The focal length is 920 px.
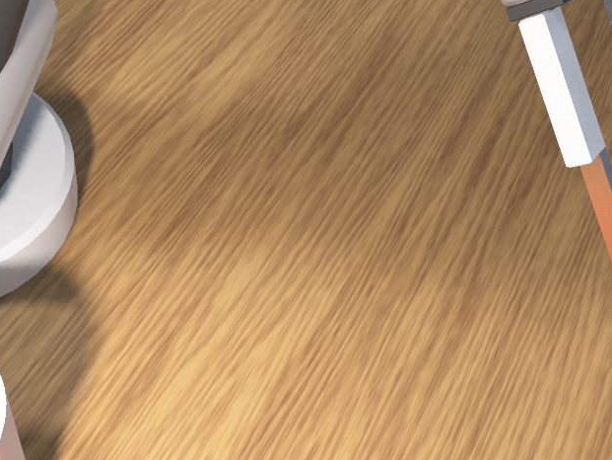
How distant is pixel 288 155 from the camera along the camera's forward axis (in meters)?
0.539

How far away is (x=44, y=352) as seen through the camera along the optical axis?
0.443 metres

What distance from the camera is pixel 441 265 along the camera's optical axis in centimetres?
50.5

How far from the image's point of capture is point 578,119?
37.4cm

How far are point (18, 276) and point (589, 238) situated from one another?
0.314 meters

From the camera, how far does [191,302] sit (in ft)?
1.544

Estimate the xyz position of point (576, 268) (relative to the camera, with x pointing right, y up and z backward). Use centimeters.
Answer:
(15.0, -2.1, -51.6)

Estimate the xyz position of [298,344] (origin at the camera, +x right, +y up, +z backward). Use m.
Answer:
(-0.004, -0.057, -0.464)

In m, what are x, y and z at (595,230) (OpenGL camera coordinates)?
(0.166, 0.000, -0.534)

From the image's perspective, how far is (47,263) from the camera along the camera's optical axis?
1.554 ft

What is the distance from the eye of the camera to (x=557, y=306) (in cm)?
49.9

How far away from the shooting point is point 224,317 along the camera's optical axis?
468 millimetres

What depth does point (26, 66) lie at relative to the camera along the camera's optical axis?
41.7 cm
